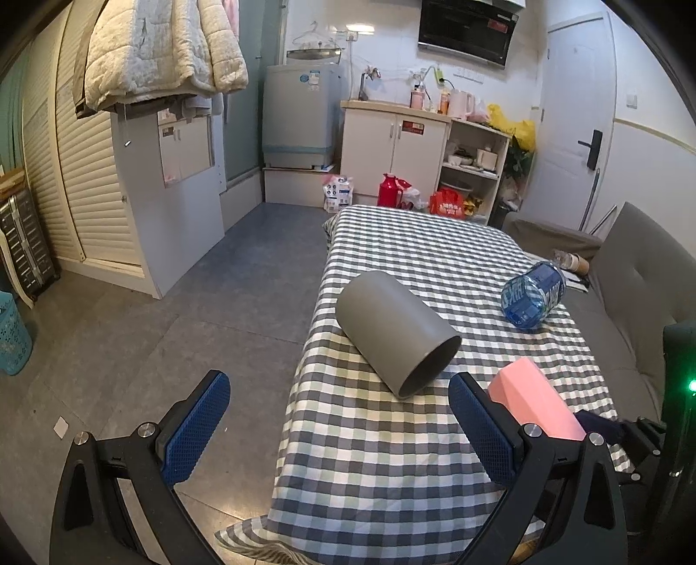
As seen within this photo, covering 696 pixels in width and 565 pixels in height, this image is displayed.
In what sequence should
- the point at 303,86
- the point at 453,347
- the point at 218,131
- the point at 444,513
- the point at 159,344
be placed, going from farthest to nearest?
the point at 303,86 → the point at 218,131 → the point at 159,344 → the point at 453,347 → the point at 444,513

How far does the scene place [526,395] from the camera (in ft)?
0.533

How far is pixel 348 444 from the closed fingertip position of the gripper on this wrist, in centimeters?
9.4

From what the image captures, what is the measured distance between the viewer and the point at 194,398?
81mm

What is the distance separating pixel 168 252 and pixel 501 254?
4.055 feet

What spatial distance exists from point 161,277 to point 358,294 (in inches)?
44.41

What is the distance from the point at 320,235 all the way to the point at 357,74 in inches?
55.65

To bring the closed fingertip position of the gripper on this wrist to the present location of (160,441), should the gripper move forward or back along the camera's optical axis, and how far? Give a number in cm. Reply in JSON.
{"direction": "back", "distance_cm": 7.3}

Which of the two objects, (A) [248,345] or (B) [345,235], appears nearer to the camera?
(B) [345,235]

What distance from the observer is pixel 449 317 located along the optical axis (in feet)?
0.984

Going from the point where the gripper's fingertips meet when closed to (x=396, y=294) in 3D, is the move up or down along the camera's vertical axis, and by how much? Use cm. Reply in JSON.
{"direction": "up", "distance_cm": 3.8}

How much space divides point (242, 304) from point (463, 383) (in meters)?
1.052

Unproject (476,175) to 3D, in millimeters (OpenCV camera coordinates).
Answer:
(1074, -958, 1735)

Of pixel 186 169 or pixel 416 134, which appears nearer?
pixel 186 169

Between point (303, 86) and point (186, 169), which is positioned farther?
point (303, 86)

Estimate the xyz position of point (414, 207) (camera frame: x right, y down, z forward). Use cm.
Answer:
(50.1, -59.5, 165.4)

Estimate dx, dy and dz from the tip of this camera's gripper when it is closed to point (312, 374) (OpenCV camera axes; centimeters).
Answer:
(-2.3, 3.3, 9.9)

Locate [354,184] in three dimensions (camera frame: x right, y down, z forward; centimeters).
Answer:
(11.8, -82.3, 183.0)

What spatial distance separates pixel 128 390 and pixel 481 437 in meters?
0.996

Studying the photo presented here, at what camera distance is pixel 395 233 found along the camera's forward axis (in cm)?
46.0

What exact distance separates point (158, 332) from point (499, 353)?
108.2cm

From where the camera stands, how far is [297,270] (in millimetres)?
1258

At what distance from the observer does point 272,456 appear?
23.83 inches

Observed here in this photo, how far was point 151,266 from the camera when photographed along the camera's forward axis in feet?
3.047

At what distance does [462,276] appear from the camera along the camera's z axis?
0.372 m

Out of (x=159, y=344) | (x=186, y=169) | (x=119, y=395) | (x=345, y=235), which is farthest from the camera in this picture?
(x=186, y=169)

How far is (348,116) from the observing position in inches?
60.23
